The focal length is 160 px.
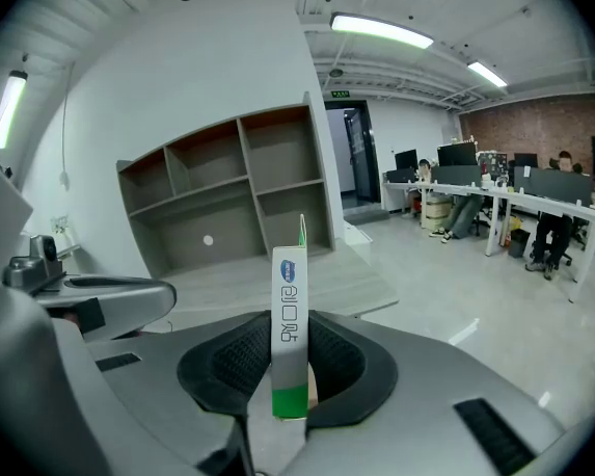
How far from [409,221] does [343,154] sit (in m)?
2.200

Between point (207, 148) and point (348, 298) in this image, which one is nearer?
point (348, 298)

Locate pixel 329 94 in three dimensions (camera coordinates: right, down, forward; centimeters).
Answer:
(56.2, -246.3, 209.3)

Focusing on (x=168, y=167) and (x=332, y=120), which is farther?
(x=332, y=120)

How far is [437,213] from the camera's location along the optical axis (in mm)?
2005

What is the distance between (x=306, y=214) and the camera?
69.6cm

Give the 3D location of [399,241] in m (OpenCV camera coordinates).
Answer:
(1.457, 0.060, 2.037)

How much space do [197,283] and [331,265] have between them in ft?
1.718

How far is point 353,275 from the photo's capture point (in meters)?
0.441

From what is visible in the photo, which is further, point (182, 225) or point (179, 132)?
point (182, 225)

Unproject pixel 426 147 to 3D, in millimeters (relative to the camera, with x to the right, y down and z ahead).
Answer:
(3080, -2136, 2807)

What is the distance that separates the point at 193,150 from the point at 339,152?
3.679 meters

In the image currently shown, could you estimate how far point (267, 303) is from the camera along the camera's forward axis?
395 mm

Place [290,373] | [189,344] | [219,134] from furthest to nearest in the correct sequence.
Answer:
[219,134], [290,373], [189,344]

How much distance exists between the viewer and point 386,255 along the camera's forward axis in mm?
1786

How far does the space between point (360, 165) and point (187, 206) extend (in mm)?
3722

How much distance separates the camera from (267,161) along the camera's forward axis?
24.20 inches

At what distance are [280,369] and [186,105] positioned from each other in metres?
0.925

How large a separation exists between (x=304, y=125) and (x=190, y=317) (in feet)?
2.606

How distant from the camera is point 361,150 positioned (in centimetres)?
316.3

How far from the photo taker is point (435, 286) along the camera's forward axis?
110.6 cm

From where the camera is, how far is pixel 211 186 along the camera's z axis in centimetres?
51.3

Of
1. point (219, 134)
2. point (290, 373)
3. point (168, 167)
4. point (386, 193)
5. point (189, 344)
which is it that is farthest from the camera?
point (386, 193)
